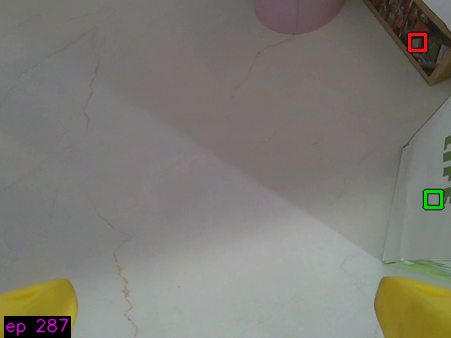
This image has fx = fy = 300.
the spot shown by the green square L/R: right
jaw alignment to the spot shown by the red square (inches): 7.2 right, then 2.8 up
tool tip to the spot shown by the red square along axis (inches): 9.5
